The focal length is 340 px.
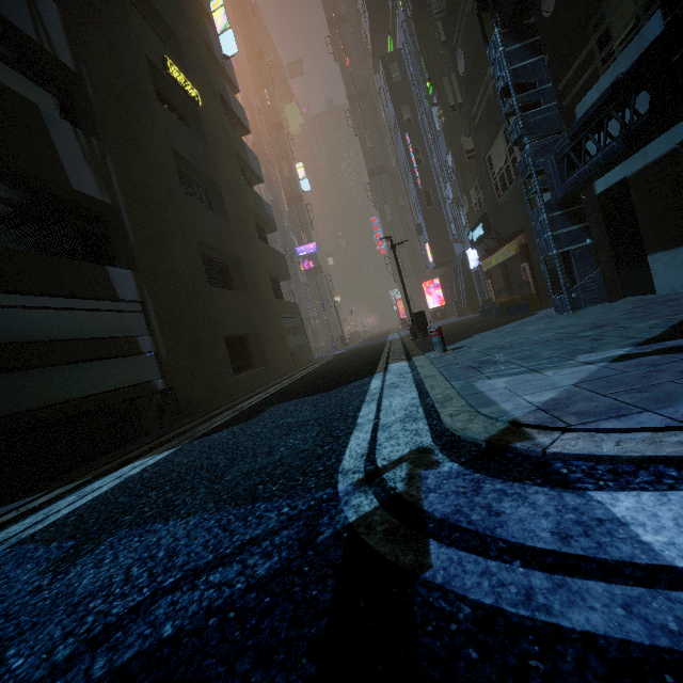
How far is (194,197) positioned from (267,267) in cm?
477

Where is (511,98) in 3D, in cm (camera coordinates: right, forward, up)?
(386, 775, 551)

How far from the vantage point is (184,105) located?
13.1 meters

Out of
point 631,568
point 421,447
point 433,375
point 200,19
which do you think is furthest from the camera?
point 200,19

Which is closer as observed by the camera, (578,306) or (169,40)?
(578,306)

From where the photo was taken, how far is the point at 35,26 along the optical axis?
266 inches

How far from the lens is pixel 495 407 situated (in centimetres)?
277

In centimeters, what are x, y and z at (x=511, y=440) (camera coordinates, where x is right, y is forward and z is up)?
(107, 214, -62)

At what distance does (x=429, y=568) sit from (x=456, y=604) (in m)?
0.19

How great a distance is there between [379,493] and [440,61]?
22511mm

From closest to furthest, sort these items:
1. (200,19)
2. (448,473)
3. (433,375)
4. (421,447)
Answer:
(448,473) < (421,447) < (433,375) < (200,19)

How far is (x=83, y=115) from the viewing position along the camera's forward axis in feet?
25.5

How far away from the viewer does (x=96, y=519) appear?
2850 millimetres

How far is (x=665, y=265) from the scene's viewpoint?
659 centimetres

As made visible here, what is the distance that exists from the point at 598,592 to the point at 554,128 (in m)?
9.52

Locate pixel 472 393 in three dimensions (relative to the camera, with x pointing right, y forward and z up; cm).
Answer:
(129, 338, -51)

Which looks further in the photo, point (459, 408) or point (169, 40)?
point (169, 40)

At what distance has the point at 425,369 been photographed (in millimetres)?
5723

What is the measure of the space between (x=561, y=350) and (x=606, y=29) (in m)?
8.62

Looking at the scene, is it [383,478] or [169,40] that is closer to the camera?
[383,478]

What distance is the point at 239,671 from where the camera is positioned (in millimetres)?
1075

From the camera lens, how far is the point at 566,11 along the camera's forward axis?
24.6 feet

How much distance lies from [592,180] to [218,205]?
12.3 metres
